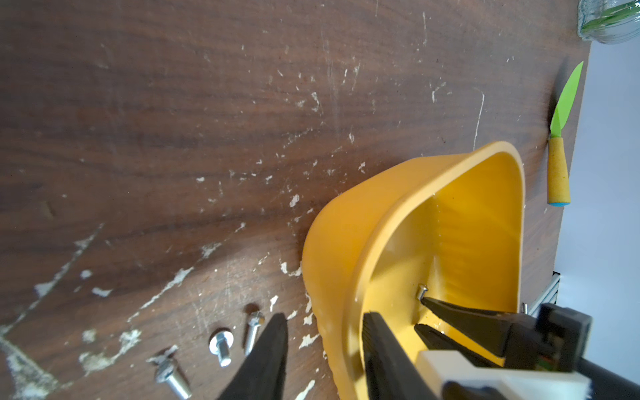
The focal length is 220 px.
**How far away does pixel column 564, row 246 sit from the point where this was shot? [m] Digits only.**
0.540

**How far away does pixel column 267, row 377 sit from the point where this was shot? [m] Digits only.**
0.063

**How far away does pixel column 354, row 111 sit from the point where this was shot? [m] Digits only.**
0.149

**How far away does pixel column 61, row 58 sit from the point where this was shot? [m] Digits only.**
0.078

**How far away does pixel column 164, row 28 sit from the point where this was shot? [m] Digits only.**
0.092

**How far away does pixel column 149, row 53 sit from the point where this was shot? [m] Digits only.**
0.090

